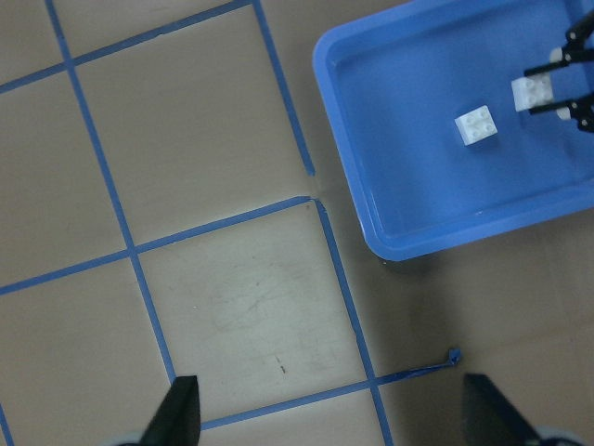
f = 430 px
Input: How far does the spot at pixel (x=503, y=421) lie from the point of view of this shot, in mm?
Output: Looks like 116 mm.
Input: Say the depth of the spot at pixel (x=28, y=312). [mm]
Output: I'd say 550 mm.
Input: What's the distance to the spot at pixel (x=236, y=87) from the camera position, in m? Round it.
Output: Roughly 0.51 m.
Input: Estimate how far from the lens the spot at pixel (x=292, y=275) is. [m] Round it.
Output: 0.52 m from the camera.
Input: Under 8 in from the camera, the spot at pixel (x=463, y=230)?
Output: No.
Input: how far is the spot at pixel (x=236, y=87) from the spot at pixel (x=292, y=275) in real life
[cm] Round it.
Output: roughly 23 cm
